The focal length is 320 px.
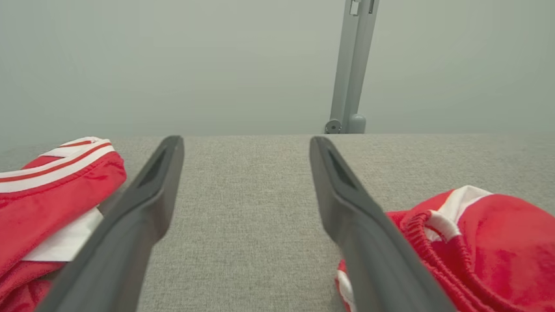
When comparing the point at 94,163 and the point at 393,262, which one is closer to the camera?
the point at 393,262

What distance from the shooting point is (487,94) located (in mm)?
761

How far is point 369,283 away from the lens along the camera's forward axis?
2.80 inches

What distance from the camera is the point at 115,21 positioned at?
0.556m

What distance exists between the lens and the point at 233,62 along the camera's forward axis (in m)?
0.634

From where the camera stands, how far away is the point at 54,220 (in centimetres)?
20.4

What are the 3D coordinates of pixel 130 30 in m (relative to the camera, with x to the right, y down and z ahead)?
(-0.284, -0.244, 0.571)

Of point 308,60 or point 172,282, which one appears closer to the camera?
point 172,282

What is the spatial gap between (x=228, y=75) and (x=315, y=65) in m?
0.183

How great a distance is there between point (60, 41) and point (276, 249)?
60.5cm

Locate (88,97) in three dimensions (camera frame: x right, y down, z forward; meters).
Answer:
(-0.404, -0.125, 0.628)

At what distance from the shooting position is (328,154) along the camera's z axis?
100mm

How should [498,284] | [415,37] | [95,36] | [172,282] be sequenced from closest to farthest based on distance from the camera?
1. [498,284]
2. [172,282]
3. [95,36]
4. [415,37]

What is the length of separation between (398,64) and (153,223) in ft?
2.359

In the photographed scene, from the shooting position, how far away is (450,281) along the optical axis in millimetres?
175

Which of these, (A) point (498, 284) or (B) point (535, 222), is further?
(B) point (535, 222)

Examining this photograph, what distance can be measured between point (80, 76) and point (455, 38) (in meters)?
0.782

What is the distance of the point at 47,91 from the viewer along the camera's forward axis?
60.9 cm

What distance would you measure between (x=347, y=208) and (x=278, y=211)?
198mm

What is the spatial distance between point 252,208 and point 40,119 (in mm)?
630

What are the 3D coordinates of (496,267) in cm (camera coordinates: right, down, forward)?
(12.4, 6.3, 19.9)

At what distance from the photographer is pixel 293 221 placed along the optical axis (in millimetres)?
269

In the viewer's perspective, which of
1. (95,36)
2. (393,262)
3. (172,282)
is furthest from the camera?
(95,36)
